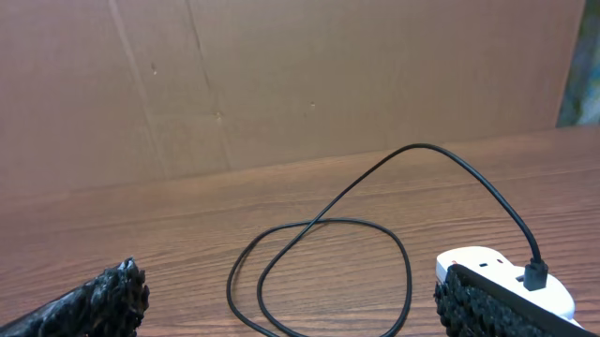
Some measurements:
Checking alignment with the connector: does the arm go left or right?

Should be right.

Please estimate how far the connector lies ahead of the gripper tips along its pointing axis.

I'd say 9.5 cm.

